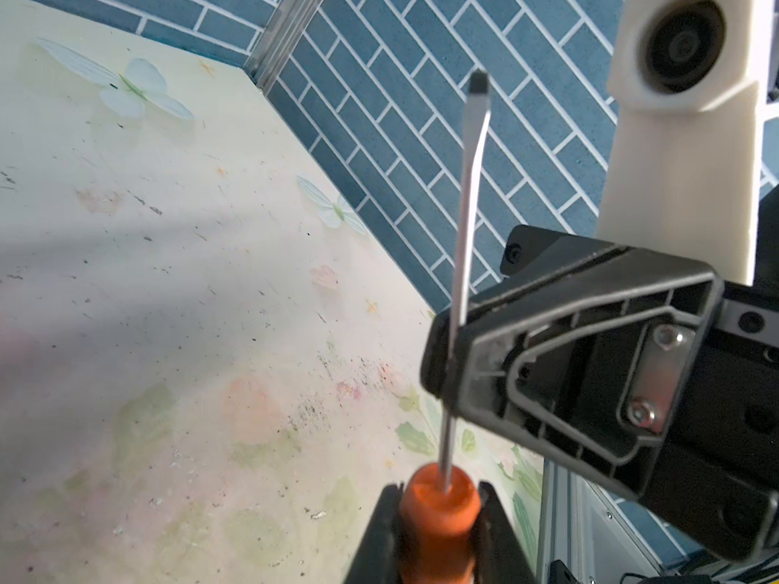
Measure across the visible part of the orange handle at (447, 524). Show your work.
Real span: about 1.5 cm
Endpoints: (403, 523), (473, 525)
Span in pixels = sqrt((473 - 403)^2 + (525 - 523)^2) = 70 px
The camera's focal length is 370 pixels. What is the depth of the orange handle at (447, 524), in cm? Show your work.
Distance = focal length * real span / span in pixels = 370 * 1.5 / 70 = 7.9 cm
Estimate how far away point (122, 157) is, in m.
0.306
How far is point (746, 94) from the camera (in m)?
0.095
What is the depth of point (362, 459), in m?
0.307
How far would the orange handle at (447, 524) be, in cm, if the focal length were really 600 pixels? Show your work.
Distance = focal length * real span / span in pixels = 600 * 1.5 / 70 = 12.9 cm
